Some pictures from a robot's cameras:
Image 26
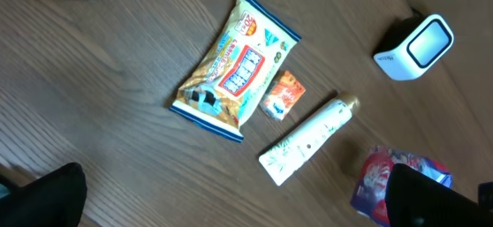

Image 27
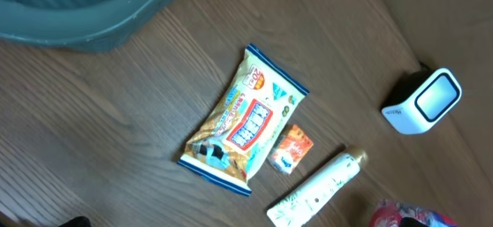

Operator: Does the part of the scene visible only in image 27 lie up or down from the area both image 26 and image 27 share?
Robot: up
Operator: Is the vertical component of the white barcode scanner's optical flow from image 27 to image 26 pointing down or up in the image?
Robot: up
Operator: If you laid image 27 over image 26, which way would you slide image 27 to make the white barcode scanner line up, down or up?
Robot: up
